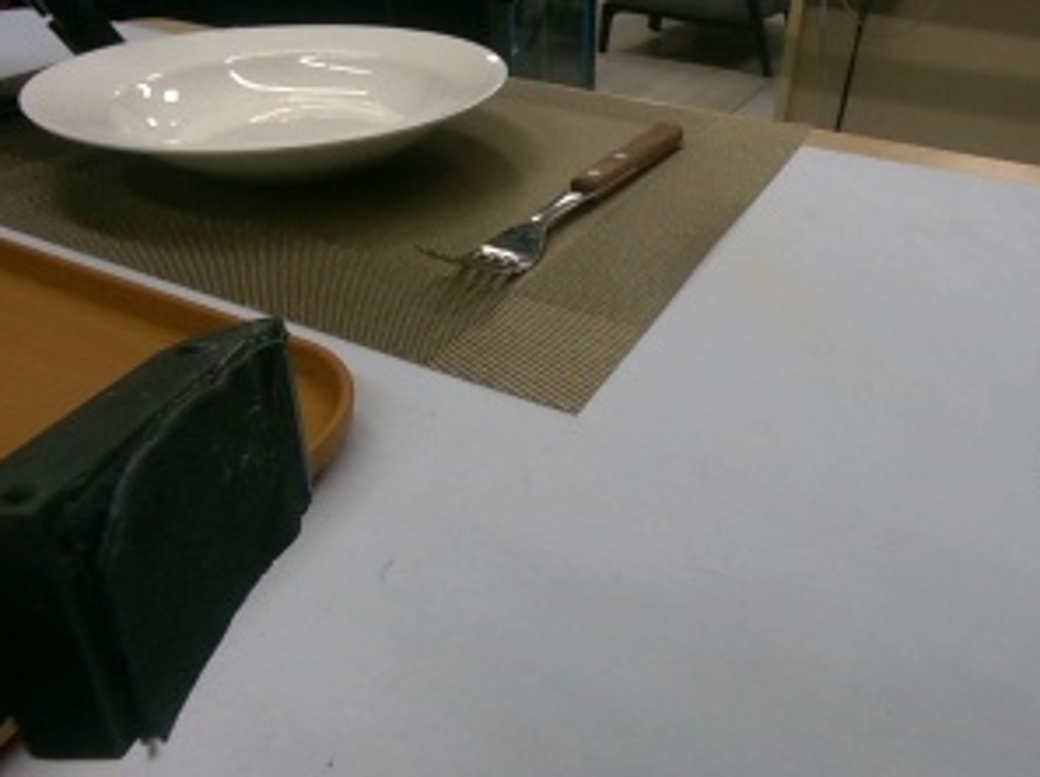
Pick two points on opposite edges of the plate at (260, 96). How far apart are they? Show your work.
Actual span ≈ 19.4 cm
Edge pixels: (19, 101), (488, 101)
Apparent span = 488 - 19 = 469 px
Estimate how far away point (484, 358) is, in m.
0.239
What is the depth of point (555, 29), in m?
1.906
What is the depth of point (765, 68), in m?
3.234
